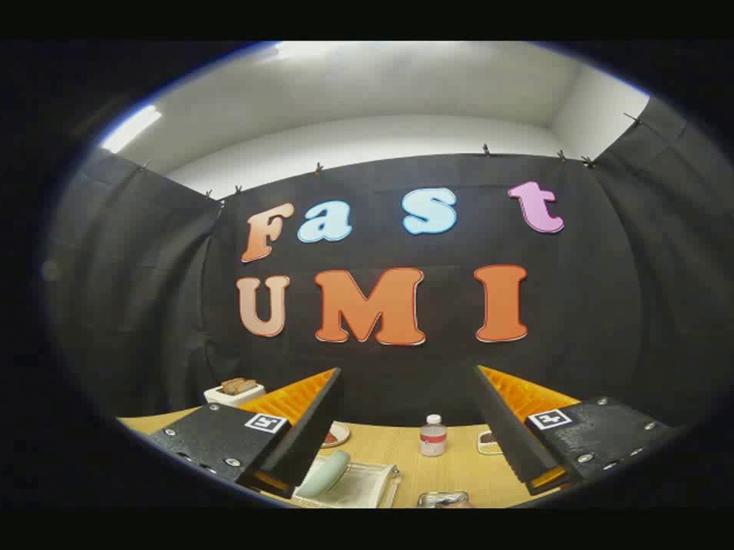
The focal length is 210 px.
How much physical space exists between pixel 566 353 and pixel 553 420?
0.787m

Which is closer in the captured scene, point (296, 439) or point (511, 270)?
point (296, 439)

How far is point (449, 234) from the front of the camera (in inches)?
25.75

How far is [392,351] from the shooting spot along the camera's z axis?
2.094ft

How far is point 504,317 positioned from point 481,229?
31.3 cm

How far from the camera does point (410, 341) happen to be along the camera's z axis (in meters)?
0.625

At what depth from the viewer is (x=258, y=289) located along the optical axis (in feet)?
2.736

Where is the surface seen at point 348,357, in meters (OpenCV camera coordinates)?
(-0.070, 0.280, 0.674)

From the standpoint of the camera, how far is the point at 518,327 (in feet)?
1.755

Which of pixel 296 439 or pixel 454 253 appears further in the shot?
pixel 454 253

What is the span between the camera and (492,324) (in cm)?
56.4

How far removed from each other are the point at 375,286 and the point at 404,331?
17.7 cm

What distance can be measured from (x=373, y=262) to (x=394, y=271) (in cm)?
8.2

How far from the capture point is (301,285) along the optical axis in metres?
0.771

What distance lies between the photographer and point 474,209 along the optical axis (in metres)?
0.647

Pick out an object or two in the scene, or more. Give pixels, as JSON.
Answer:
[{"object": "dish rack", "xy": [362, 489]}]

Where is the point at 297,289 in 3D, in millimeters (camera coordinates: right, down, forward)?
(-268, 56, 773)
